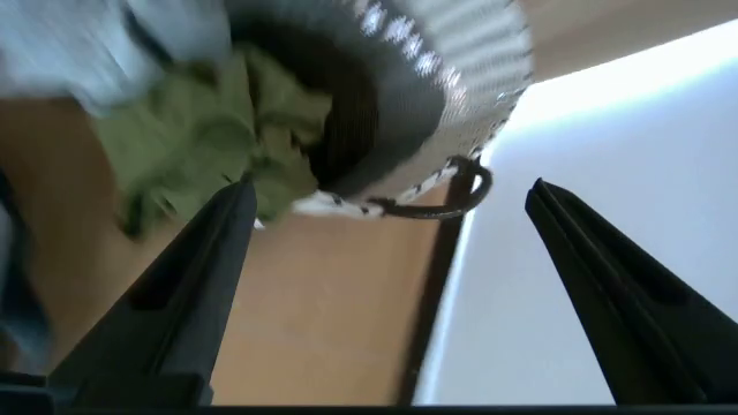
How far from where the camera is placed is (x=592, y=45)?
30.30 inches

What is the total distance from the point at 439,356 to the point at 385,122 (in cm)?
52.8

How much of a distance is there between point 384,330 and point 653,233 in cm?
54.4

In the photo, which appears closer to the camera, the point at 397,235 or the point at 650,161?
the point at 650,161

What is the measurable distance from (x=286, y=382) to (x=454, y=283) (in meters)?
0.431

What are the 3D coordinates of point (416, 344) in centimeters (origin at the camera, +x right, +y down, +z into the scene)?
(11.6, 31.9, 88.8)

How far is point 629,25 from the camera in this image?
71.3cm

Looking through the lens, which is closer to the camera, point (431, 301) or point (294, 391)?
point (294, 391)

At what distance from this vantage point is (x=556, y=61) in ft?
2.729

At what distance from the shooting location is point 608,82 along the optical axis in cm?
79.1

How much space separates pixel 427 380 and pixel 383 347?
124 mm

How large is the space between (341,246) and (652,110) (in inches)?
25.95

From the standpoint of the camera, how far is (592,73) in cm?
80.6

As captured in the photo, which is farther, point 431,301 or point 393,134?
point 431,301

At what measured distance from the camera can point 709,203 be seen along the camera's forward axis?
59.4cm

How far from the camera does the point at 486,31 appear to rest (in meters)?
0.544

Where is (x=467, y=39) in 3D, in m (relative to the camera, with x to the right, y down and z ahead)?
(0.151, -0.256, 0.567)

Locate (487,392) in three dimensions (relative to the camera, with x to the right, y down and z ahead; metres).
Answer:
(0.238, 0.365, 0.746)

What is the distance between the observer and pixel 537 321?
0.726 meters

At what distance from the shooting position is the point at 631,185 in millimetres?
692

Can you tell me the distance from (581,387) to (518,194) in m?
0.413
